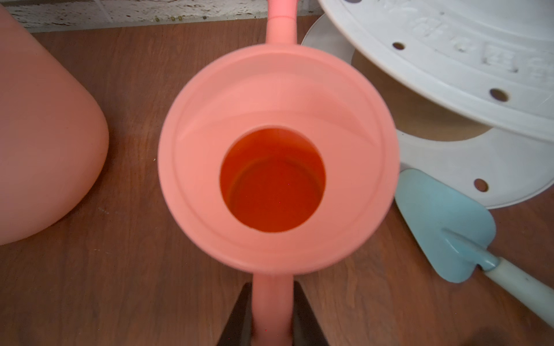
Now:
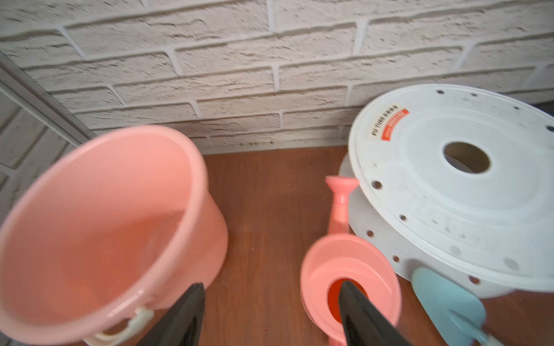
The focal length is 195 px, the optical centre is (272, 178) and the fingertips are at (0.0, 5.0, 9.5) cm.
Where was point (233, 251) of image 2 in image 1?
[122, 163]
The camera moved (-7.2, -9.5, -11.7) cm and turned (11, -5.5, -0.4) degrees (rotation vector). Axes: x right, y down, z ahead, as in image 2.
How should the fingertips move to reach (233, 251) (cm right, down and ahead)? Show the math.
In image 1: (122, 163)
Lens distortion: small
Without the rotation = (122, 163) rotated by (-11, 5.5, 0.4) degrees = (149, 199)
Parallax in x = 149 - 233 = -84 px
Pixels from centre = 149 - 272 = -123 px
Depth = (focal length × move right - pixels from centre × move ahead) / parallax = (195 × (-7.2) - (-123) × (-11.7)) / (-84) = (-1404 - 1439.1) / (-84) = -2843.1 / (-84) = 33.8 cm
Right of the camera ≈ -6.8 cm
Down from the camera ≈ 11.9 cm
From the fingertips = (right, down, depth) - fingertips = (-6.8, 11.9, 33.8) - (0.0, 5.0, 9.5) = (-6.8, 6.9, 24.3) cm
Is that point where the fingertips would close? no
